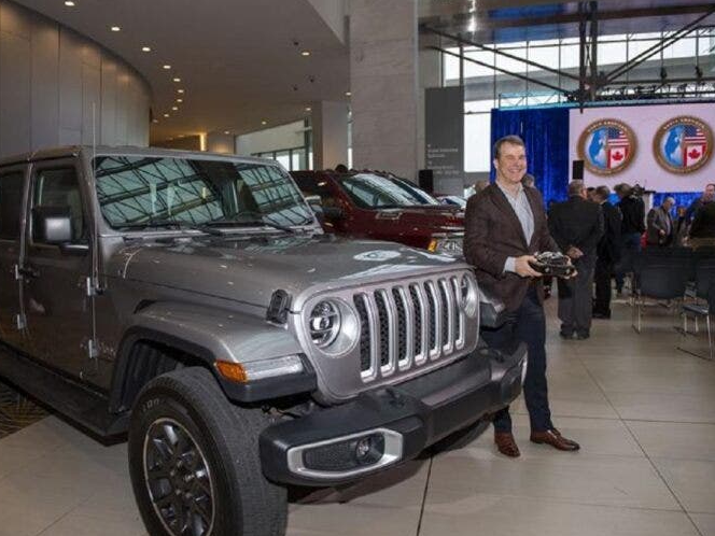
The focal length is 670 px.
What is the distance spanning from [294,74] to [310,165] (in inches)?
430

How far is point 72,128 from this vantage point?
46.0 feet

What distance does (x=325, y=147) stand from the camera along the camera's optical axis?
23093 millimetres

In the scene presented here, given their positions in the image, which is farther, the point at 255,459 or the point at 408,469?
the point at 408,469

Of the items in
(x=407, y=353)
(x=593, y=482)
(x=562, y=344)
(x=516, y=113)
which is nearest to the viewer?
(x=407, y=353)

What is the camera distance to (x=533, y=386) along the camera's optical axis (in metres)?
4.13

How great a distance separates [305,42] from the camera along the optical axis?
1510cm

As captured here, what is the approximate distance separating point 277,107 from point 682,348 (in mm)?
19416

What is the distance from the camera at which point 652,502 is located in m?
3.40

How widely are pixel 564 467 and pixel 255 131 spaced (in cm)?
2917

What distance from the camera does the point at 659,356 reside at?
6.79 m

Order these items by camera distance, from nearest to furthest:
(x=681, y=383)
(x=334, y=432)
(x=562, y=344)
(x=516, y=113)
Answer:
1. (x=334, y=432)
2. (x=681, y=383)
3. (x=562, y=344)
4. (x=516, y=113)

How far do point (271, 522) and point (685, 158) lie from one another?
1752 cm

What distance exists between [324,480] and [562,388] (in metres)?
3.80

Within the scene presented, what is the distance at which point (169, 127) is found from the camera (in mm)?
29032

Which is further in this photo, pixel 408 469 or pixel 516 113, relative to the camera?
pixel 516 113

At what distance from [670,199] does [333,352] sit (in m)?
13.4

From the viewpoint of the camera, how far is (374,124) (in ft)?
41.6

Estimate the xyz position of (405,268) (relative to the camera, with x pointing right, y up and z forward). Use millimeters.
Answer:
(202, -2, 2834)

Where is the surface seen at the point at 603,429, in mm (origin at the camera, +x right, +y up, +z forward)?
(1650, -1088, 4529)

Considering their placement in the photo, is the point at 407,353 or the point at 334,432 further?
the point at 407,353

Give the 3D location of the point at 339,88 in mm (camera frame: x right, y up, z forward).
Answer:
(-561, 5627, 20981)

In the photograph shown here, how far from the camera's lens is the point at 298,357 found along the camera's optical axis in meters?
2.35
